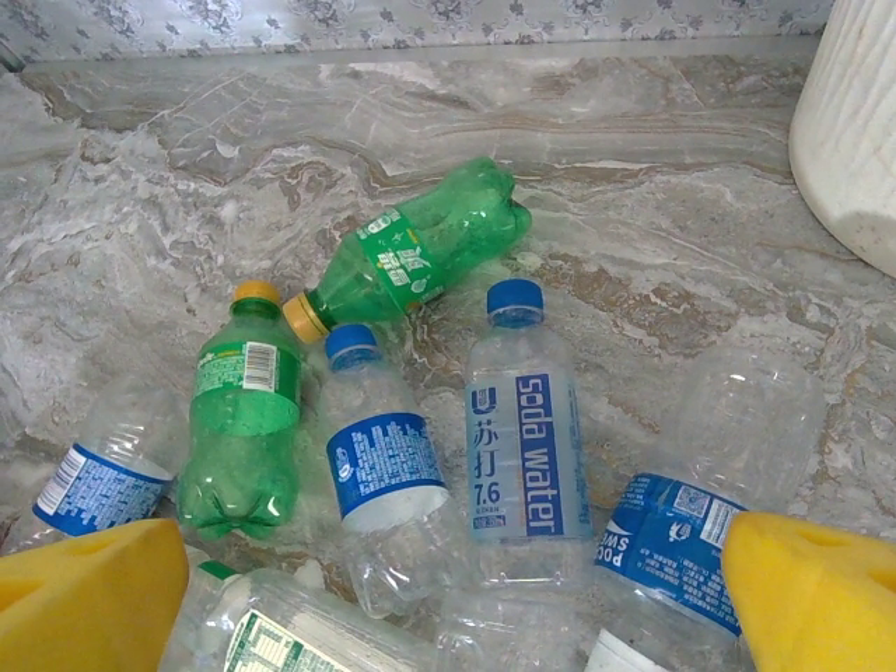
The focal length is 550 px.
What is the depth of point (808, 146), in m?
0.314
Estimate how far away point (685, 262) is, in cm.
33.8
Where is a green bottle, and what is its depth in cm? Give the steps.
Position in the image: (424, 244)
Edge pixels: (293, 327), (512, 191)
Span in the image = √((512 - 293)² + (327 - 191)²) = 258 px
True span ≈ 15.4 cm
Depth = focal length · true span / span in the image = 550 · 15.4 / 258 = 32.8 cm
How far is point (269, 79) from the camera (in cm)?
49.9
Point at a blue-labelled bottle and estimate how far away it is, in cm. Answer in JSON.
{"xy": [529, 517], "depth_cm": 23.9}
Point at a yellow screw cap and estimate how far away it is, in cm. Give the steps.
Position in the image: (300, 314)
Edge pixels: (290, 299), (317, 340)
Span in the image = √((317 - 290)² + (340 - 299)²) = 49 px
True span ≈ 2.9 cm
Depth = focal length · true span / span in the image = 550 · 2.9 / 49 = 32.6 cm
